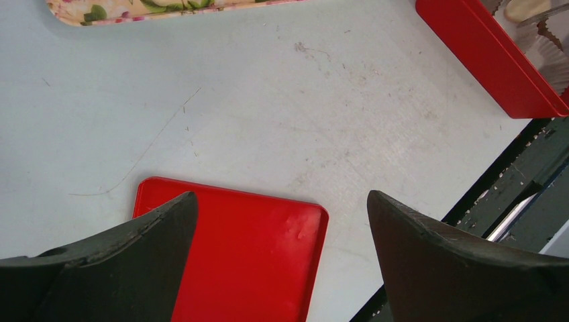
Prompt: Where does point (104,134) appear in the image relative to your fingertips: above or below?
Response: In the image, point (104,134) is above the fingertips.

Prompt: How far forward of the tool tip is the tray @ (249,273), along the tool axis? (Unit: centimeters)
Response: The gripper's remaining advance to be level with the tray @ (249,273) is 2.7cm.

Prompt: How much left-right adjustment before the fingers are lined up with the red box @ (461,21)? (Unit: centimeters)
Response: Measured left/right from the fingertips, the red box @ (461,21) sits 18.2cm to the right.

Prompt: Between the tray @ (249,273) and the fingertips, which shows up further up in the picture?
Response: The fingertips are further up in the picture.

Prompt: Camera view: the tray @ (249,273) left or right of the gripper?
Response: The side of the gripper that the tray @ (249,273) is on is the left.

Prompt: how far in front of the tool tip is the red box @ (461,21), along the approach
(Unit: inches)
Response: The approach depth from the fingertips to the red box @ (461,21) is about 8.4in.

